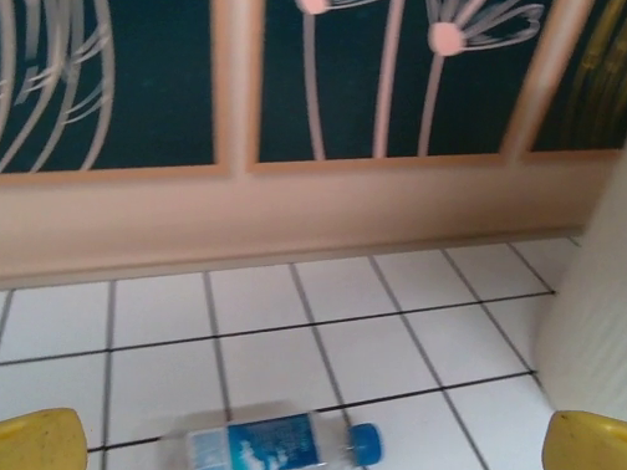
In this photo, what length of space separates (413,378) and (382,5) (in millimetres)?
356

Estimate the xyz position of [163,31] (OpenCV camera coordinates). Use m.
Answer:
(-0.132, -0.179, 0.436)

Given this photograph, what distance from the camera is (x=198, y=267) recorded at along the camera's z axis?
0.56m

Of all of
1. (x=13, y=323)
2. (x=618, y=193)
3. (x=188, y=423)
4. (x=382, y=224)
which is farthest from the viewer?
(x=382, y=224)

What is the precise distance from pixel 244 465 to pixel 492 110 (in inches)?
18.45

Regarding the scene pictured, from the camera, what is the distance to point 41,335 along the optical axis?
0.46 meters

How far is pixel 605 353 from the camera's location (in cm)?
38.8

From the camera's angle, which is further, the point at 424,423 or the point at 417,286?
the point at 417,286

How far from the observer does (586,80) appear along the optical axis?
590 mm

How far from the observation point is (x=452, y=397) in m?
0.45

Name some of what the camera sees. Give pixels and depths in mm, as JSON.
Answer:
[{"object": "blue-capped bottle", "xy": [268, 454], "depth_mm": 333}]

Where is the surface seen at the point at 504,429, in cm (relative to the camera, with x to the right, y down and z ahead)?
(17.0, 17.3, 43.0)

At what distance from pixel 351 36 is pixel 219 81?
13.5 centimetres

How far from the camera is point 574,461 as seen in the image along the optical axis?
0.274 feet

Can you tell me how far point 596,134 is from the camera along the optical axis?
0.65 metres

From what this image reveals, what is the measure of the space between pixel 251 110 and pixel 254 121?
0.01 m

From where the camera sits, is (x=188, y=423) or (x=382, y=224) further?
(x=382, y=224)

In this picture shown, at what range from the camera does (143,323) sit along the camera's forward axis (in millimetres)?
484
